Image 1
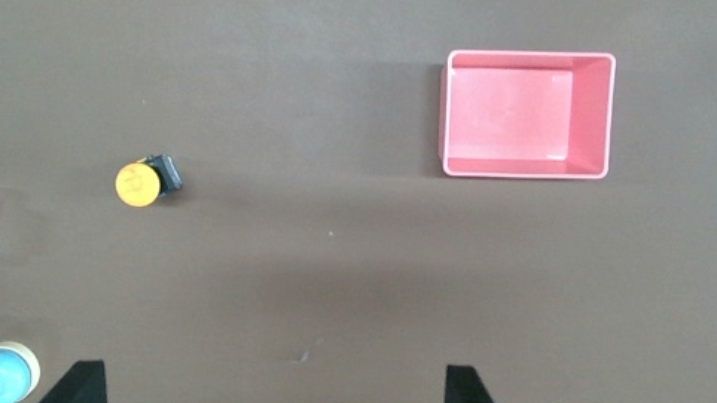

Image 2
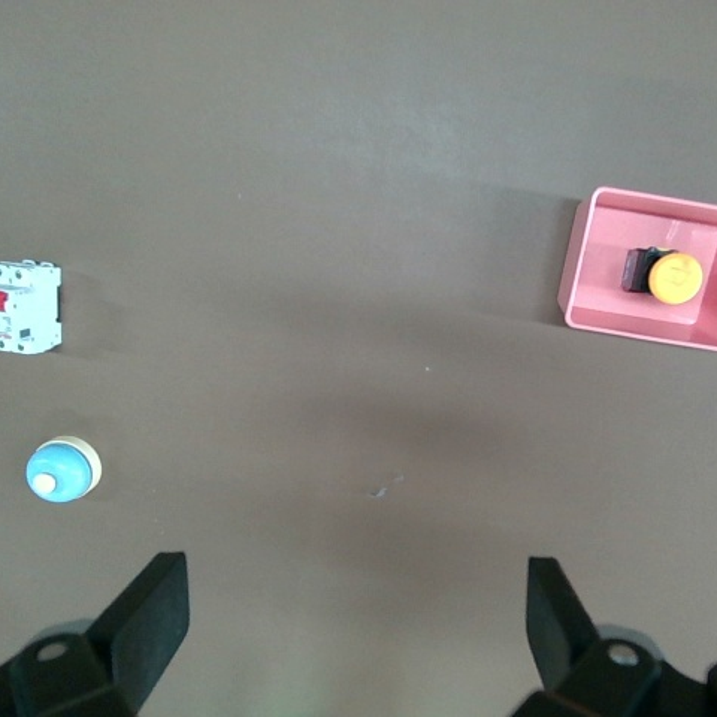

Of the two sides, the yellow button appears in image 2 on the right.
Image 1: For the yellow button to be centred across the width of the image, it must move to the right.
